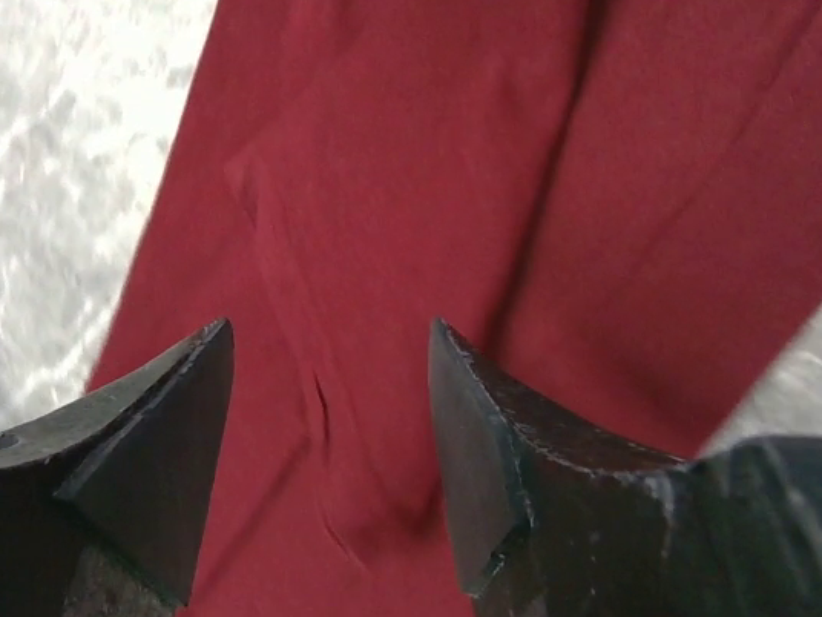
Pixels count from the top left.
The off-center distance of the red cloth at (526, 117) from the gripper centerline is 61 mm to the right.
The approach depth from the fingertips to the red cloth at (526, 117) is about 77 mm.
